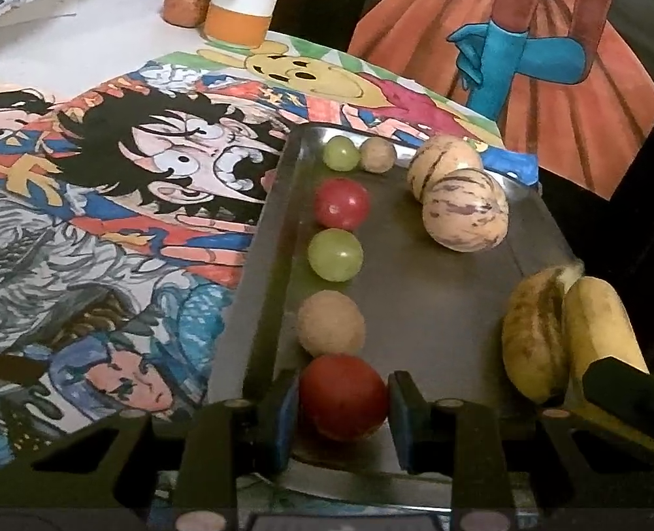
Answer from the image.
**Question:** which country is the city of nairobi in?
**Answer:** kenya

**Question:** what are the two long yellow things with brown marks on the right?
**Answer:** bananas

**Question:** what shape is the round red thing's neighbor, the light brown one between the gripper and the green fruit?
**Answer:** round, like a ball

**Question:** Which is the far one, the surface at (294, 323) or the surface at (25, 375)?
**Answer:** The surface at (294, 323), by depth.

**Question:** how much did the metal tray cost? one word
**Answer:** unknown

